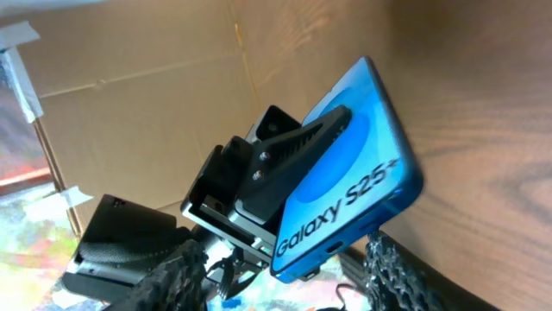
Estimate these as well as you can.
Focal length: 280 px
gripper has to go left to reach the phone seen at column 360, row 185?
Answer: No
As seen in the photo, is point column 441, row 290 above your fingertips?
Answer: No.
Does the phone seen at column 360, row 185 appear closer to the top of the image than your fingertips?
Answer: Yes.
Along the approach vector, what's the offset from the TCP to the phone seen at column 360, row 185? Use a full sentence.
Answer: Projected onto the approach axis, the distance from the fingertips to the phone seen at column 360, row 185 comes to 1.9 centimetres.
